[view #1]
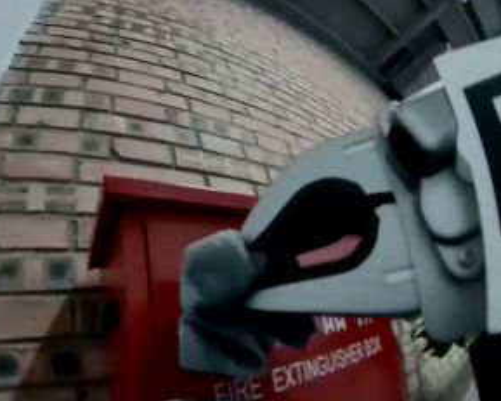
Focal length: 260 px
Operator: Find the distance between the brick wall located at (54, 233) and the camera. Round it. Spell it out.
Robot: thirty centimetres
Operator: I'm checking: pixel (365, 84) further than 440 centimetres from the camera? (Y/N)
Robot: N
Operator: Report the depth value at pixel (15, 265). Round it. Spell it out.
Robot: twenty-four centimetres
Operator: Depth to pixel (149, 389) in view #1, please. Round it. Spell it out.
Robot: twelve centimetres
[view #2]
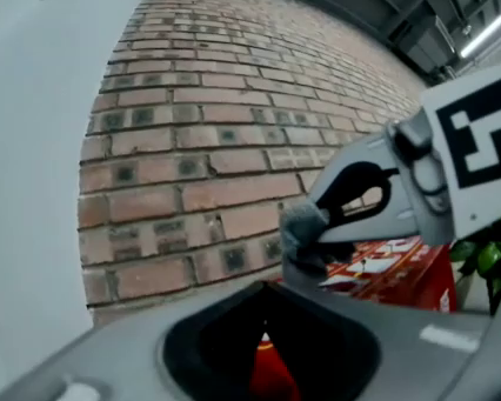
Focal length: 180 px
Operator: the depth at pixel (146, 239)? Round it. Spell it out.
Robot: twenty-five centimetres
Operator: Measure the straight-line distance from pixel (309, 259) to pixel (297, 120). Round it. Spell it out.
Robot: thirty-eight centimetres
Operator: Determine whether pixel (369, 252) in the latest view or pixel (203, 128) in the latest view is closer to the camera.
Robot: pixel (369, 252) in the latest view
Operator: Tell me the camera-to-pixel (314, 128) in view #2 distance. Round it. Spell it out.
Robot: forty-four centimetres
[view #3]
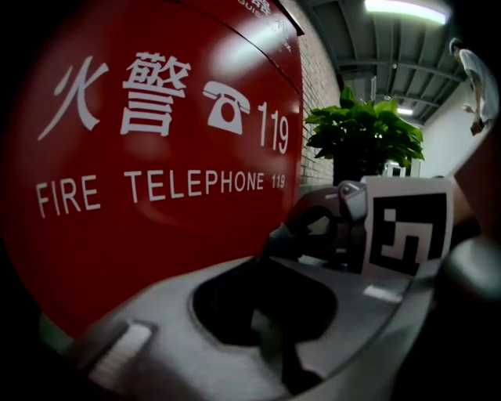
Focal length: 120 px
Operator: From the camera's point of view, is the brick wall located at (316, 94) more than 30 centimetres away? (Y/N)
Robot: Y
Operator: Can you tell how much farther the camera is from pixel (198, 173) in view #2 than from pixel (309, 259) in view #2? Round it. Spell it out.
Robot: fifteen centimetres
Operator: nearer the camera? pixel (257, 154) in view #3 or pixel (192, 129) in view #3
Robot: pixel (192, 129) in view #3
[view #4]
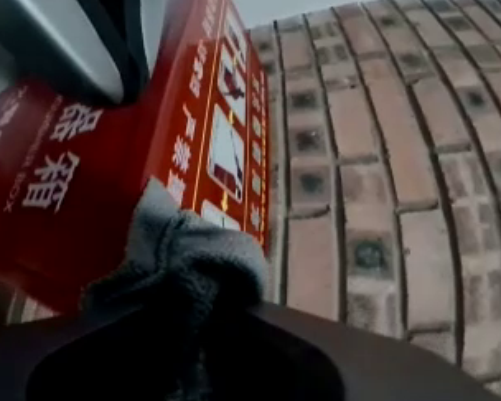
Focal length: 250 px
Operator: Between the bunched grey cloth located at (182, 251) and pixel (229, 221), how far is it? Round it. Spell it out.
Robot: nine centimetres
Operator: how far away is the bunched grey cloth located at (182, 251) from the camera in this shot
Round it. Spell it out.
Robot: ten centimetres
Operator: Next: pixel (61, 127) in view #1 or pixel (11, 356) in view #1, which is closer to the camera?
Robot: pixel (11, 356) in view #1
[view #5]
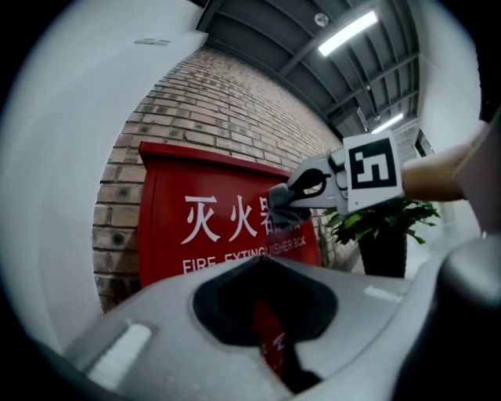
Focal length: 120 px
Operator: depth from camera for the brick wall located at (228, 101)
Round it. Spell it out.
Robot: fifty-six centimetres
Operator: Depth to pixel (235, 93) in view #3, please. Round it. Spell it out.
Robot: eight centimetres
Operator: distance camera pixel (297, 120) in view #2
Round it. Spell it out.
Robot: forty-two centimetres
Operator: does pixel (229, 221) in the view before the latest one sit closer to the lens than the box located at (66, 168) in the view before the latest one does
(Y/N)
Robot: N
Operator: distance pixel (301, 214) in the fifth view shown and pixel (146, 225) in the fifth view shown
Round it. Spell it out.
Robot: twenty-four centimetres
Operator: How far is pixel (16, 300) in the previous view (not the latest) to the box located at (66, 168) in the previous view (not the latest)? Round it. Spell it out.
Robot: forty-four centimetres
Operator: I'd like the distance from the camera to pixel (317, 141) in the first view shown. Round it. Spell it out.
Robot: ninety-five centimetres
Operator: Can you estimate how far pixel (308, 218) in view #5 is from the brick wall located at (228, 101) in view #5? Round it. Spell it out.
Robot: seventy-four centimetres
